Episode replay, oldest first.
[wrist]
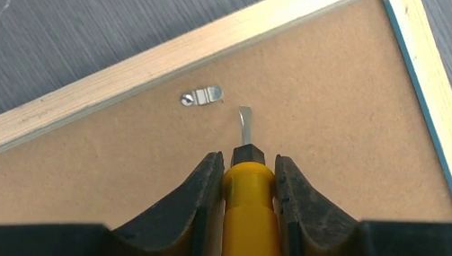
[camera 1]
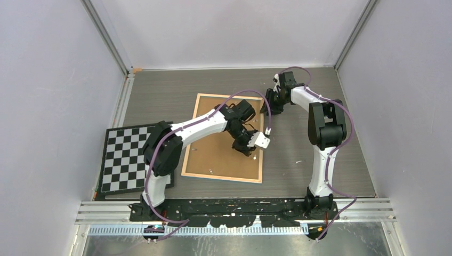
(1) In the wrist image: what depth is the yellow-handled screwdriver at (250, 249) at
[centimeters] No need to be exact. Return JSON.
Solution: {"estimate_cm": 10}
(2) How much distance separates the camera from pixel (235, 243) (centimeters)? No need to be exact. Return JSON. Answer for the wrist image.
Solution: {"estimate_cm": 10}
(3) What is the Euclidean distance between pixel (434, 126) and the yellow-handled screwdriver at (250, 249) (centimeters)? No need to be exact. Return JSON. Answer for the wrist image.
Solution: {"estimate_cm": 14}
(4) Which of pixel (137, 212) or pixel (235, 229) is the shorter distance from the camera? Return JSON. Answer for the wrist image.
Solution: {"estimate": "pixel (235, 229)"}
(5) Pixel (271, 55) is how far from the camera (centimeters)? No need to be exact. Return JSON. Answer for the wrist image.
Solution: {"estimate_cm": 20}
